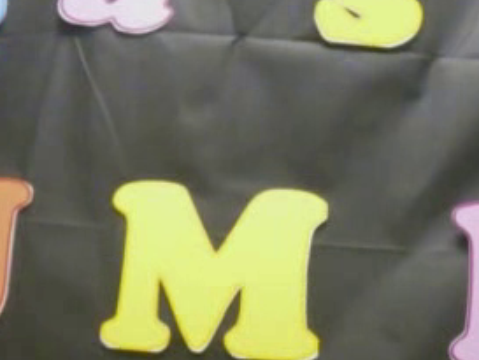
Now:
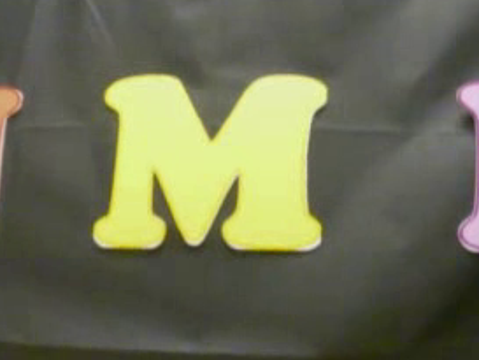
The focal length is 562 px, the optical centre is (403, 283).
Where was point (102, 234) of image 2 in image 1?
[109, 335]
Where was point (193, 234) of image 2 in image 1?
[197, 341]
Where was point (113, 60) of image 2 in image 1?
[121, 161]
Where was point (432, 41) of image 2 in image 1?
[431, 156]
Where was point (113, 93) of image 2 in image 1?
[121, 196]
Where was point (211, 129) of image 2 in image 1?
[215, 240]
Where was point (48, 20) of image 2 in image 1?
[58, 111]
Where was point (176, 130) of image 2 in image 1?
[181, 240]
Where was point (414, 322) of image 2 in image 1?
out of view
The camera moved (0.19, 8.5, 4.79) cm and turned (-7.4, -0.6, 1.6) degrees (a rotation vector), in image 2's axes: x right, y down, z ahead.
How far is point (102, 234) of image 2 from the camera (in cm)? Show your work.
In image 1: (109, 335)
Lens distortion: too large to triangulate
Depth by eye ≈ 76.9 cm
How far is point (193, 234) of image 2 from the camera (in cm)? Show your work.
In image 1: (197, 341)
Lens distortion: too large to triangulate
Depth by eye ≈ 80.1 cm
